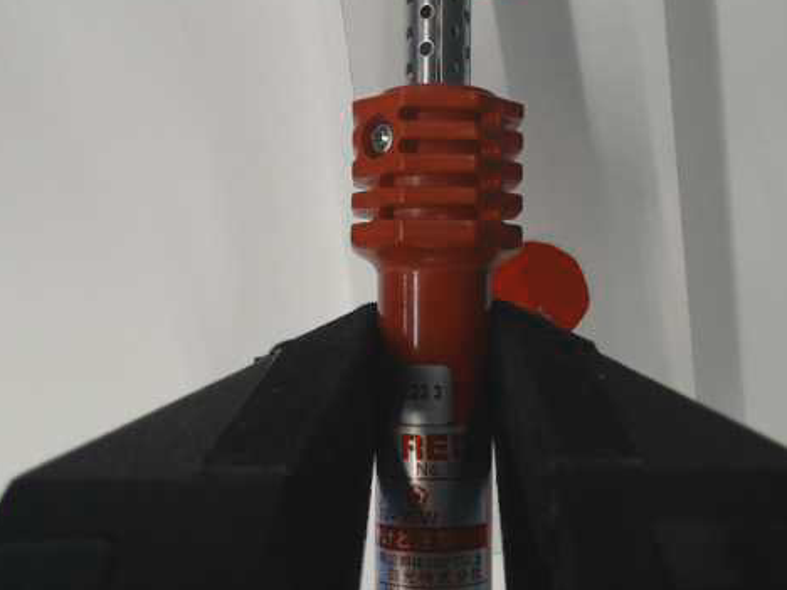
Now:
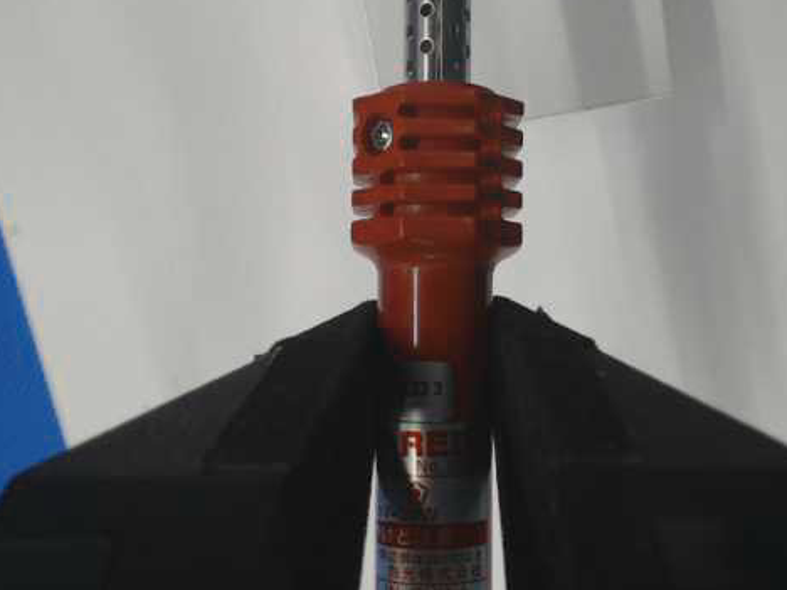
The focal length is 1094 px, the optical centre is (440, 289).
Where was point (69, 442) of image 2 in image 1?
out of view
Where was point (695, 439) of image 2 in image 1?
on the gripper
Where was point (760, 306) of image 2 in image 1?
out of view
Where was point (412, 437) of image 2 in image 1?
moved
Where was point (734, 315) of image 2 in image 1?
out of view
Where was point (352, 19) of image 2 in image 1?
hidden
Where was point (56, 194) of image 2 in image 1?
hidden
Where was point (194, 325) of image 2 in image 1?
out of view
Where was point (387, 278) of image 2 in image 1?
on the gripper
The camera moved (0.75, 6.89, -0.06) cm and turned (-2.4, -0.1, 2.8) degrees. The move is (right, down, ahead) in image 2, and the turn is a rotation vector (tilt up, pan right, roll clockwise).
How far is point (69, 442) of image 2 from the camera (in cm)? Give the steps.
In image 1: out of view, so can't triangulate
Depth ≈ 24.2 cm
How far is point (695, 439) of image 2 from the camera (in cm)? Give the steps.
In image 1: it moves with the camera, so can't triangulate
Depth ≈ 9.1 cm
